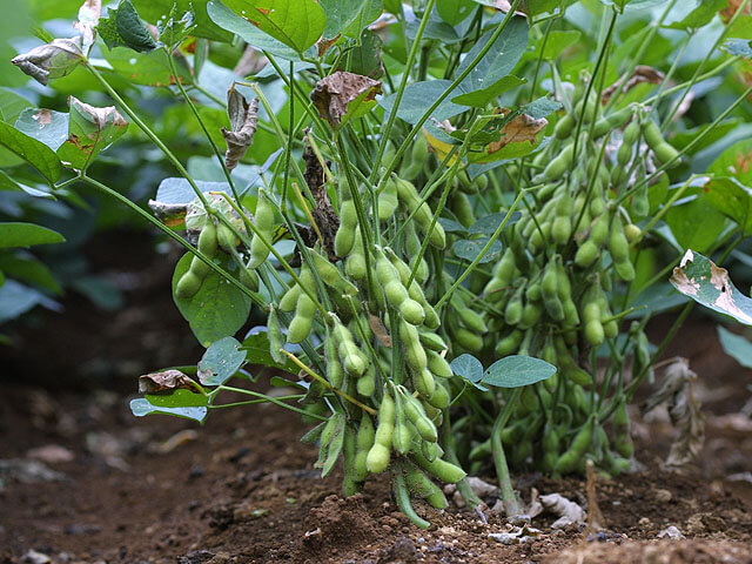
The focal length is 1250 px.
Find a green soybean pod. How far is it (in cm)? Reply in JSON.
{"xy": [382, 436], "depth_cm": 75.4}
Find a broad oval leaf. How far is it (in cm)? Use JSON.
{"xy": [212, 306], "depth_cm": 85.5}
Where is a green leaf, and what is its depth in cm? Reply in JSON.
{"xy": [495, 62], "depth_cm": 79.0}
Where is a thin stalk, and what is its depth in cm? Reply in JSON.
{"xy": [178, 239], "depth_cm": 78.2}
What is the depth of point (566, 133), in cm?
88.2
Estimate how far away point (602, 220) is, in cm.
86.1
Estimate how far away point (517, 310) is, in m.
0.881
